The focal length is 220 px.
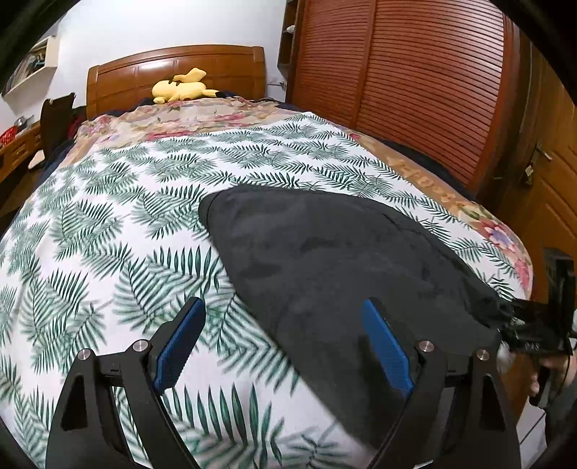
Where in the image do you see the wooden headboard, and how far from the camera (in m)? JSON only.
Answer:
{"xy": [174, 73], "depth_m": 1.099}

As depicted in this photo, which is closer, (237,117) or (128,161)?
(128,161)

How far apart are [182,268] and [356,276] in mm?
212

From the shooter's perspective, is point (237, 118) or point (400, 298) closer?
point (400, 298)

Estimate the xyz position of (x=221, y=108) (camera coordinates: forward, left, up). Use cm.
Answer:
(112.4, 35.7, 81.0)

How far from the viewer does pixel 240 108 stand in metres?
1.17

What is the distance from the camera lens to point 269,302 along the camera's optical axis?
185 mm

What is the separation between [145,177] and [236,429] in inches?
20.92

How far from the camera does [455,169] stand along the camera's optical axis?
0.59 metres

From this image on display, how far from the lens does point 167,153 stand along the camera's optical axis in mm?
569

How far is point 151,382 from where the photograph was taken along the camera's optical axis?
0.05 metres

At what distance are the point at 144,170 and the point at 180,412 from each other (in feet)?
1.80

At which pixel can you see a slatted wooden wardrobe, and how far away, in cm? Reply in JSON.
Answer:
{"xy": [415, 91], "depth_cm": 60.9}

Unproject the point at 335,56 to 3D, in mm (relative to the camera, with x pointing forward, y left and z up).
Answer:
(894, -301, 1053)

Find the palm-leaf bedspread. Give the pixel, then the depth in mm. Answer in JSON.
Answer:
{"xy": [109, 224], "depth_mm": 316}

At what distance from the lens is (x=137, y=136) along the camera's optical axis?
29.00 inches

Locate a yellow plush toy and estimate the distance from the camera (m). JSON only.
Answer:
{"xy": [181, 89], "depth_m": 1.093}

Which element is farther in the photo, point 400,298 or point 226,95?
point 226,95

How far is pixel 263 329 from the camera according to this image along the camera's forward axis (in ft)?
0.70

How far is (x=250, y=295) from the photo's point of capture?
0.20 m

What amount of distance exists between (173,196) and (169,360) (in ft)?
1.31

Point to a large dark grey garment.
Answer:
[336,267]
